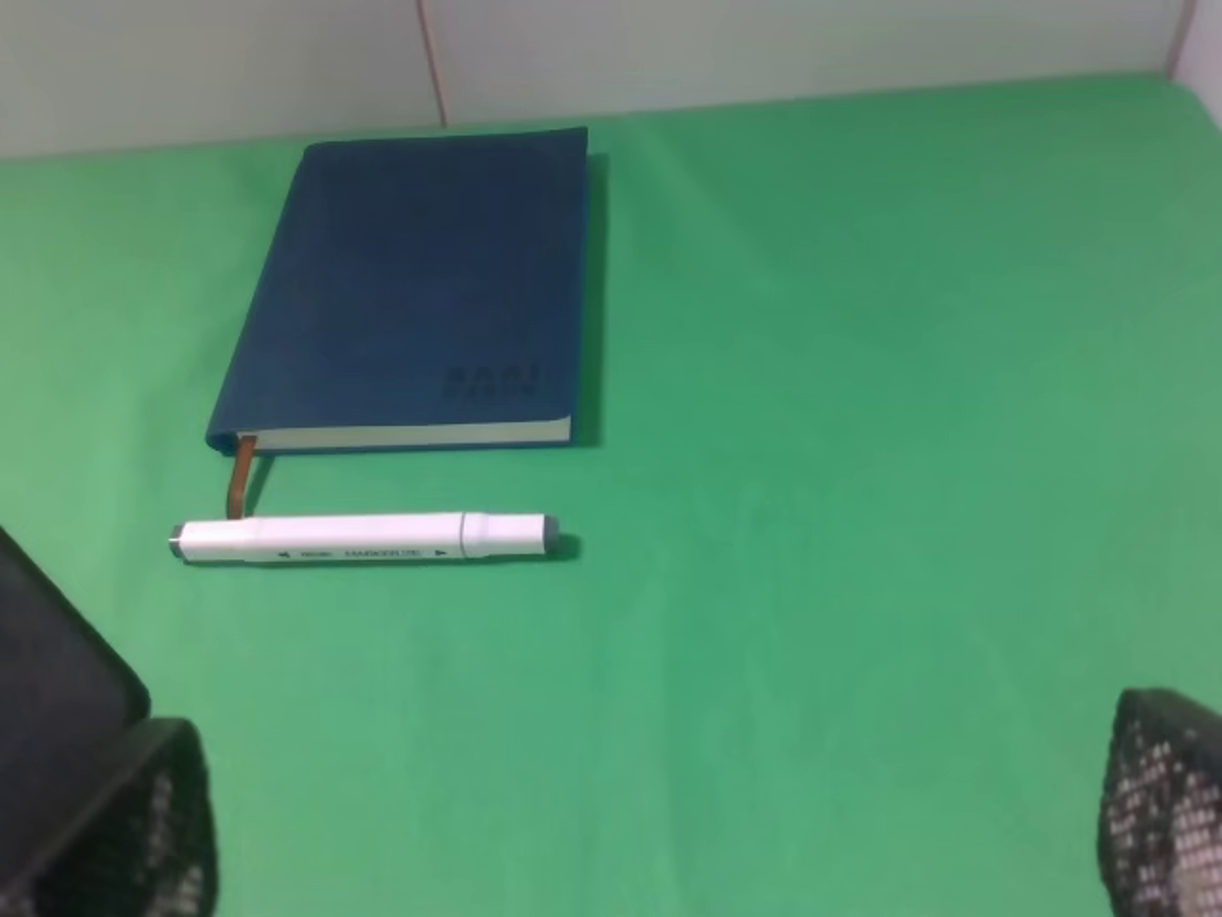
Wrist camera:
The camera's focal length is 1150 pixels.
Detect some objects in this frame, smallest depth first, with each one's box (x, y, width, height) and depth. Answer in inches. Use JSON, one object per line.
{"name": "white marker pen", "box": [170, 512, 389, 52], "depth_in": 17.3}
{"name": "dark blue notebook", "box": [206, 128, 382, 327], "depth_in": 21.4}

